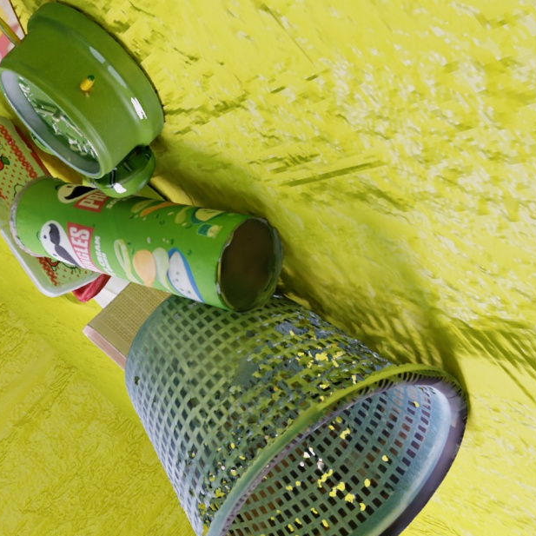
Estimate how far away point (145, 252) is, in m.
0.59
